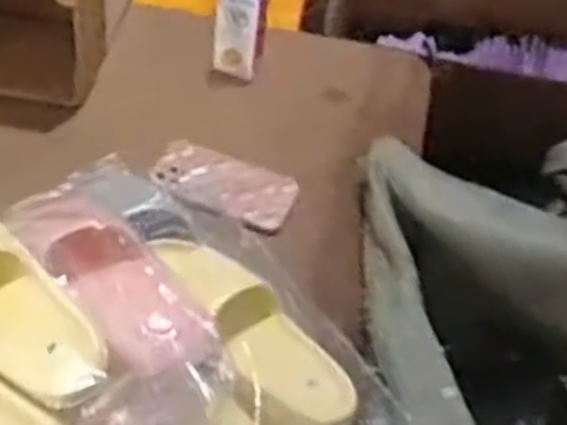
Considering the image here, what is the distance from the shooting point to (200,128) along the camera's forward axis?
112.3 cm

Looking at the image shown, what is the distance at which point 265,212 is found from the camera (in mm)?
1011

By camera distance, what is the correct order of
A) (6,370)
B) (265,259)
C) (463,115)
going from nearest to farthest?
(6,370) → (265,259) → (463,115)

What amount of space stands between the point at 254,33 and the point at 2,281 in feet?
1.534

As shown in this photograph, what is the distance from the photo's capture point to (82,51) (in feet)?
3.373

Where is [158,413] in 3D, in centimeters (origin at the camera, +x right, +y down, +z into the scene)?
(-9.9, 15.7, 74.7)

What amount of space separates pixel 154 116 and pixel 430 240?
0.353 meters

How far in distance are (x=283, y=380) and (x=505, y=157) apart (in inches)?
19.03

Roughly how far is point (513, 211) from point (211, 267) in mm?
302

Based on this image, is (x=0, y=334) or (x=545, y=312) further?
(x=545, y=312)

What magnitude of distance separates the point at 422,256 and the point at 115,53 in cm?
42.5

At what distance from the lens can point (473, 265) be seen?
99.7 cm

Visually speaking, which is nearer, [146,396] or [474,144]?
[146,396]

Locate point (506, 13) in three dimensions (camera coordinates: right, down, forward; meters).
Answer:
(0.367, -0.333, 1.615)

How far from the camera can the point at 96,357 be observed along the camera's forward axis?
2.429 feet

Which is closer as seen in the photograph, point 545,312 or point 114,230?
point 114,230

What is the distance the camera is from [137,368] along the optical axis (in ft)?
2.451

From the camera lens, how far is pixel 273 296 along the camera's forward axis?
89.0 cm

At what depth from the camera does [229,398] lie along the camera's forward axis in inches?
32.52

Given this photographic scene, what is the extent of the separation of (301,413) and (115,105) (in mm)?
457

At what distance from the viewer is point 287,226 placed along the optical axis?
38.77 inches

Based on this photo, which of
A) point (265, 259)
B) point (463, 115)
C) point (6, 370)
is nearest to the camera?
point (6, 370)

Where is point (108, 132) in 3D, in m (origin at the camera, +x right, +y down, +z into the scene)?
(-0.207, -0.095, 1.104)
